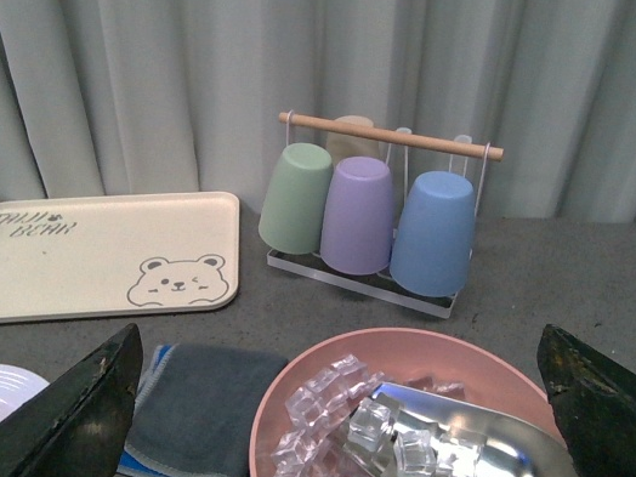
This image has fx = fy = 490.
the cloth @ <199, 395> sideways correction - Left by 9 cm.
gripper-frame vertical shift to the cloth @ <199, 395> - Down by 27 cm.
gripper advance to level with the cloth @ <199, 395> - 22 cm.
